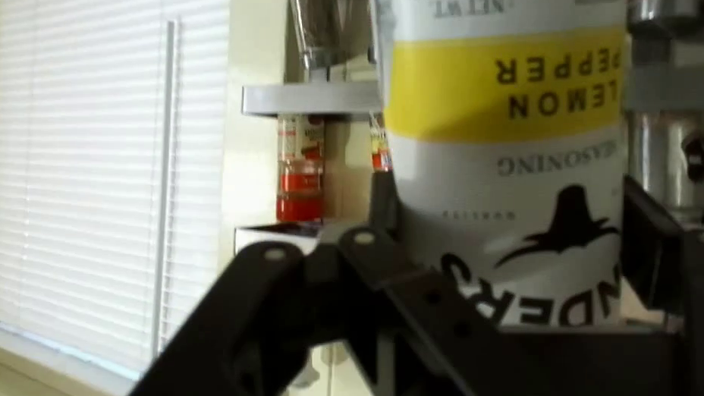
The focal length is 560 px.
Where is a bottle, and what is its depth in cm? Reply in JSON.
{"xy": [507, 89], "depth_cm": 12.1}
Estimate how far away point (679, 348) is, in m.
0.089
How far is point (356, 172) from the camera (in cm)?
54.4
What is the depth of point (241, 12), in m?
0.603
